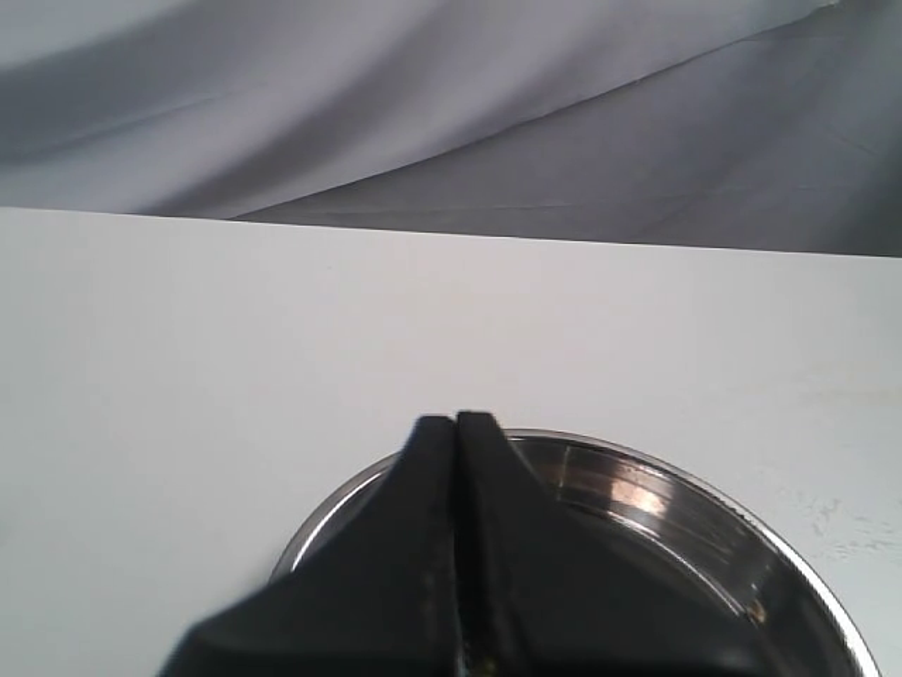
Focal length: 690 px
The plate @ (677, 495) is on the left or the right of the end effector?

Right

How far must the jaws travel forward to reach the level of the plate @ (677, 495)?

170 millimeters

